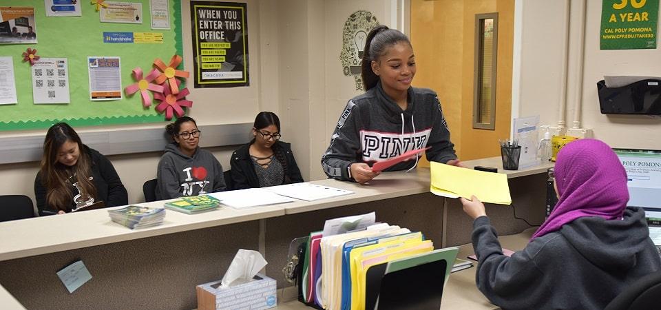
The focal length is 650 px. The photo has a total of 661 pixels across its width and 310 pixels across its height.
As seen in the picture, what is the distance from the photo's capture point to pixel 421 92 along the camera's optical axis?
103 inches

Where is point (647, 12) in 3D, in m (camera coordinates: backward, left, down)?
(-2.83, -1.39, -0.62)

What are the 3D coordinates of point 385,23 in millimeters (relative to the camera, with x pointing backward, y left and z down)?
(-4105, -348, -835)

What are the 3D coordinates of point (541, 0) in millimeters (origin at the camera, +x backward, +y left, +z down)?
(-3229, -1056, -774)

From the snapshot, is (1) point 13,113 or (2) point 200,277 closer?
(2) point 200,277

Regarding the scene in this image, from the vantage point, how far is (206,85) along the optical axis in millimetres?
4574

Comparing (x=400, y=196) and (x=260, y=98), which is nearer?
(x=400, y=196)

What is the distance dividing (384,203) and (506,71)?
6.05ft

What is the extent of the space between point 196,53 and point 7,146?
53.6 inches

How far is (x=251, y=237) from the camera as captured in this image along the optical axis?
2.17 m

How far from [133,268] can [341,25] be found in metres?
2.89

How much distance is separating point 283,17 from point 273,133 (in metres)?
0.97

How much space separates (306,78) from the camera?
15.1 feet

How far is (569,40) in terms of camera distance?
313 centimetres

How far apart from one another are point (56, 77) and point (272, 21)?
1599 mm

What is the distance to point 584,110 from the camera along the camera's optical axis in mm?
3111

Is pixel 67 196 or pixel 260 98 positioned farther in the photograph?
pixel 260 98

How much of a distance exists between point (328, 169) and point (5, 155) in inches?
92.1

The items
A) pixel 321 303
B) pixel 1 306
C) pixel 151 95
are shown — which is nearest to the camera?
pixel 1 306

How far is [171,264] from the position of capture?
2.01 metres

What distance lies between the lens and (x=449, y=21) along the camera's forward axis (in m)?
4.23

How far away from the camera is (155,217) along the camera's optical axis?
184 cm

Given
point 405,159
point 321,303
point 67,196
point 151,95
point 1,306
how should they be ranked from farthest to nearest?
1. point 151,95
2. point 67,196
3. point 405,159
4. point 321,303
5. point 1,306
